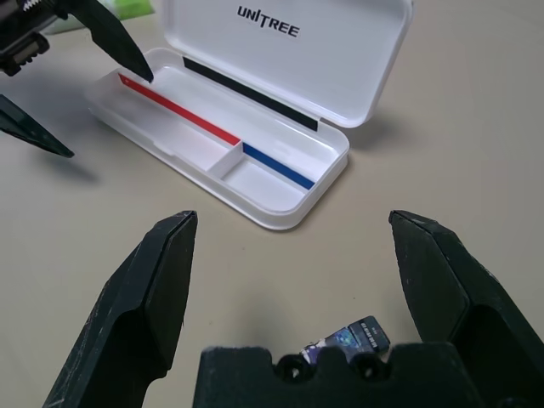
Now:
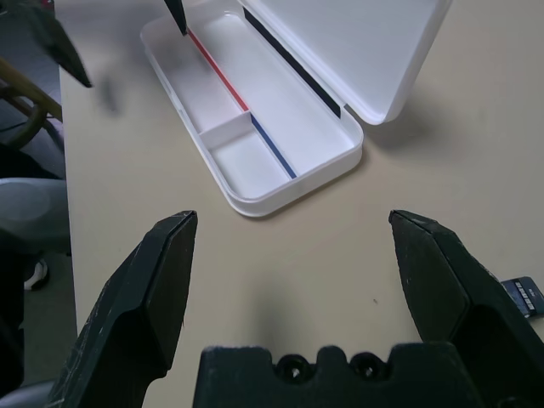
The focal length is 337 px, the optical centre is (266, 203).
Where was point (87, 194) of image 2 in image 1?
out of view
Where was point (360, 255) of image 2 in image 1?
[229, 306]
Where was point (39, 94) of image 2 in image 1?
out of view
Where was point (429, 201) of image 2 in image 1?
[289, 246]
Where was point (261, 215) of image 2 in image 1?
hidden
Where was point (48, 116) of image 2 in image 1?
out of view
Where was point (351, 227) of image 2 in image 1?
[220, 279]
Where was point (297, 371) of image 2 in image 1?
on the gripper
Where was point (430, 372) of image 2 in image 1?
on the gripper
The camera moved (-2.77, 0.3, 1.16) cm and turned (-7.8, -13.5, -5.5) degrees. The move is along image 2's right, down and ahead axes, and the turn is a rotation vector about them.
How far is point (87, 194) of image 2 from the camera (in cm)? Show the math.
In image 1: out of view, so can't triangulate
Estimated depth: about 20.5 cm
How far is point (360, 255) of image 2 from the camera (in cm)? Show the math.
In image 1: (229, 306)
Lens distortion: small
With the camera's turn undone = (229, 306) rotated by (7.8, 13.5, 5.5) degrees = (301, 257)
Disparity in x = 301 - 360 = -59 px
Pixels from centre = 301 - 266 = 35 px
Depth = (focal length * move right - pixels from centre * move ahead) / disparity = (337 * (-2.77) - 35 * 1.16) / (-59) = (-933.49 - 40.6) / (-59) = -974.09 / (-59) = 16.5 cm
